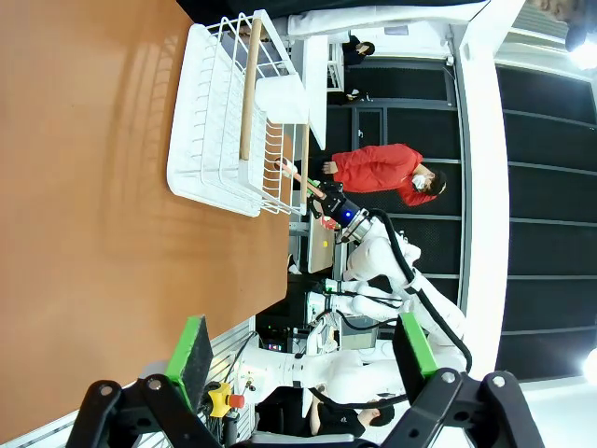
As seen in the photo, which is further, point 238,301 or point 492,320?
point 492,320

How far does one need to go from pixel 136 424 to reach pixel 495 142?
3.318m

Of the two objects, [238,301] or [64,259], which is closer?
[64,259]

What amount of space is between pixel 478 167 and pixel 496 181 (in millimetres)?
218

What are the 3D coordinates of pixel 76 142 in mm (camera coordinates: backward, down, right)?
(-303, -94, -240)

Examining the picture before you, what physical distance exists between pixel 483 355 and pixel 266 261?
8.544 ft

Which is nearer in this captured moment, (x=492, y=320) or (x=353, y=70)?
(x=492, y=320)

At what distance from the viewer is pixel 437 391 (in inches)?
3.43

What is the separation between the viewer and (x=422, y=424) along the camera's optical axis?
77 millimetres

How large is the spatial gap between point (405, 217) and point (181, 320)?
278.3 cm

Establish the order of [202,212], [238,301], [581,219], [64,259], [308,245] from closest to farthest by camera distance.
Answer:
[64,259] → [202,212] → [238,301] → [308,245] → [581,219]

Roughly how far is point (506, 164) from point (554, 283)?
123.1 cm

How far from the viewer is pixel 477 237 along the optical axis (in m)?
2.686

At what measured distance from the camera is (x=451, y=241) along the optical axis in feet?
9.587

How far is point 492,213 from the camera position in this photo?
2.668 meters

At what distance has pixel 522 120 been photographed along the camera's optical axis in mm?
2696

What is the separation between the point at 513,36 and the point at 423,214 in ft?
7.238

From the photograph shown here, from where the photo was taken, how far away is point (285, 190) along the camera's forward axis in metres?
1.222

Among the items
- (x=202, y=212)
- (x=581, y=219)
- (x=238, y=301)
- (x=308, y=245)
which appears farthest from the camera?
(x=581, y=219)

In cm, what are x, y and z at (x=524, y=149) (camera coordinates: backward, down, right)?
(-267.5, -75.9, 217.0)

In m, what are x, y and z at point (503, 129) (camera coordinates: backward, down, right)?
(-2.672, -0.934, 1.920)

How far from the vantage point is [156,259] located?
1.524 ft

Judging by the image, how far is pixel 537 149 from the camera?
2.641 meters
